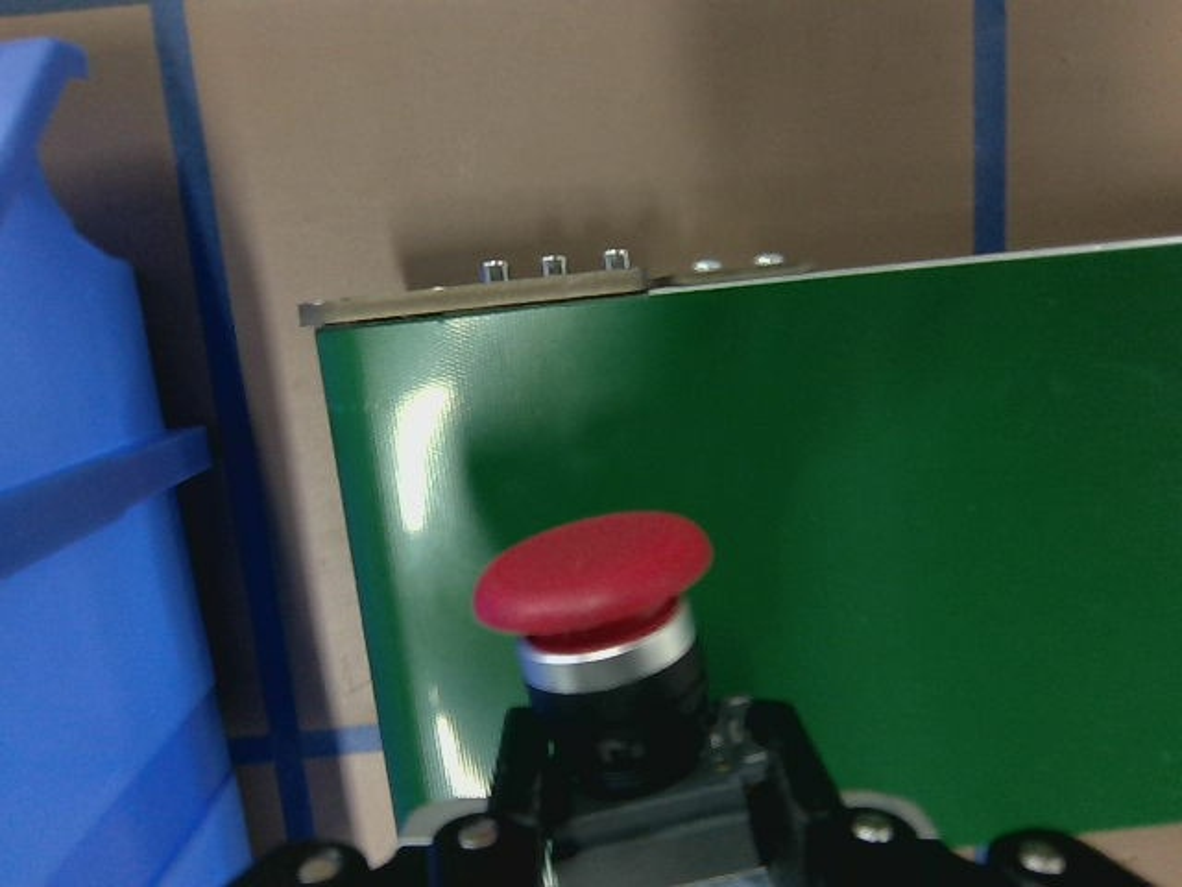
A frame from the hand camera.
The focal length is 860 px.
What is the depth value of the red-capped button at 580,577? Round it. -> 14cm
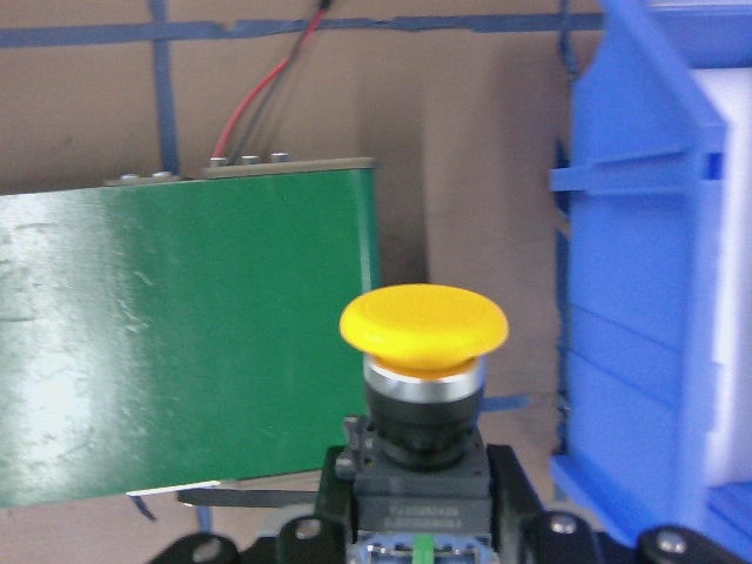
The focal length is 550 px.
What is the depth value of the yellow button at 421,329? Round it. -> 13cm
